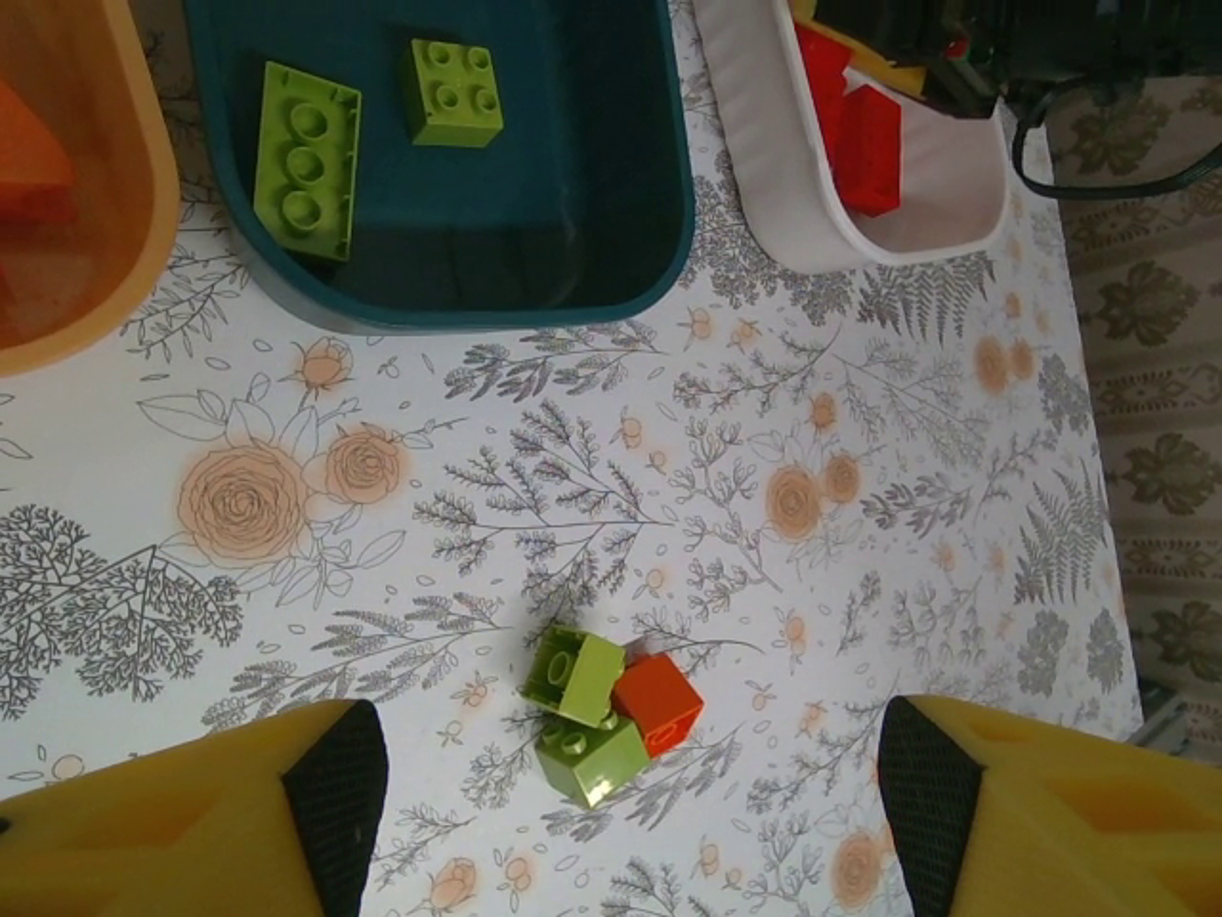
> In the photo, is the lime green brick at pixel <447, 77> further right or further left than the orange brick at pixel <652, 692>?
left
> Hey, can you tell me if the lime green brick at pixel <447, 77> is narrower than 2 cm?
nope
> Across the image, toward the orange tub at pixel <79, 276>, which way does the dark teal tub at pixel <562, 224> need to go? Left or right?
left
